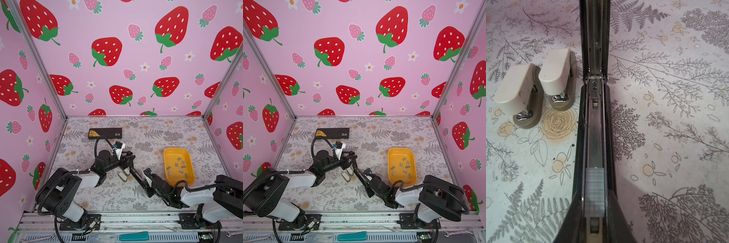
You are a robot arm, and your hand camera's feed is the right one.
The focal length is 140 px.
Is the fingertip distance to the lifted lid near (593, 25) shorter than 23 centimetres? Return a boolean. True
